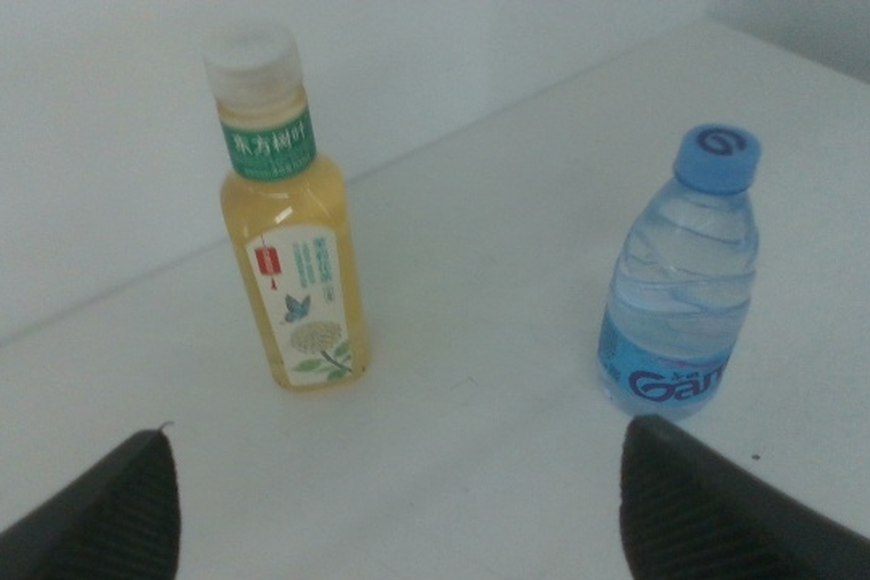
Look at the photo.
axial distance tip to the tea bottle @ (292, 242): 9 in
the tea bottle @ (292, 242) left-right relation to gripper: left
